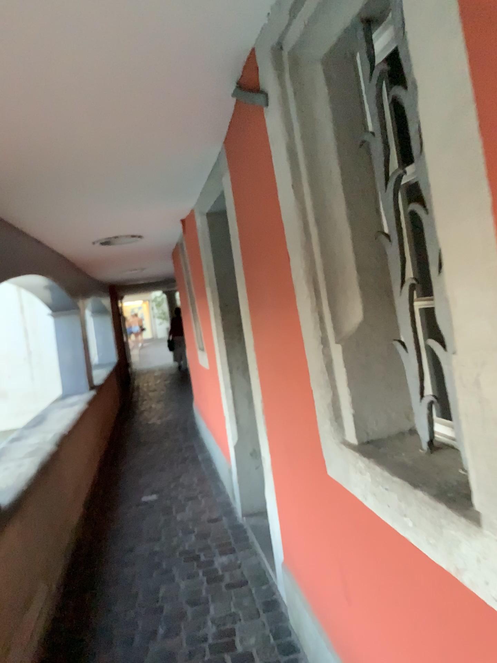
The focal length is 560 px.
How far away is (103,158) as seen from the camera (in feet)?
7.17

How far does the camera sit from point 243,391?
3.06 meters

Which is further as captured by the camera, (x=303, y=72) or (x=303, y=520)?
(x=303, y=520)

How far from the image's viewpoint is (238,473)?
11.8 ft

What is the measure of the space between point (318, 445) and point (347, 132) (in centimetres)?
82

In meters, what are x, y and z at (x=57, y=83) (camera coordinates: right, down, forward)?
(-0.51, -0.64, 1.48)

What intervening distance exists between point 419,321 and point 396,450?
0.31 meters

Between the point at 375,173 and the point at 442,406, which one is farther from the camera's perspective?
the point at 375,173

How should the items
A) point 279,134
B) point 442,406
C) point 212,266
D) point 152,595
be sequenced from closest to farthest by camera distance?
1. point 442,406
2. point 279,134
3. point 152,595
4. point 212,266

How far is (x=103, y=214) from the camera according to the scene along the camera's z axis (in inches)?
130

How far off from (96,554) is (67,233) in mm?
2058

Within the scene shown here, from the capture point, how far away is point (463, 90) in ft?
2.19

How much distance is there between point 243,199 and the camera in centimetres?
184

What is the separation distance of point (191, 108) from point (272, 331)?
782mm

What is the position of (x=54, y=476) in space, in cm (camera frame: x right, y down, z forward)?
(-108, 85, 311)

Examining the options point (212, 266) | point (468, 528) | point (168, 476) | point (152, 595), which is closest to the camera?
point (468, 528)

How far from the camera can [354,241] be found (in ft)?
4.40

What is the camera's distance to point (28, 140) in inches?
73.6

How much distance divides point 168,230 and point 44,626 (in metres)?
2.75

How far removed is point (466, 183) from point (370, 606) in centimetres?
106

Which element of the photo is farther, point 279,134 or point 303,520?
point 303,520

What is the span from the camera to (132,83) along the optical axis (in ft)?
5.12

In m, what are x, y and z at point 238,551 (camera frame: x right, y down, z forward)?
(-0.05, 1.23, 3.01)
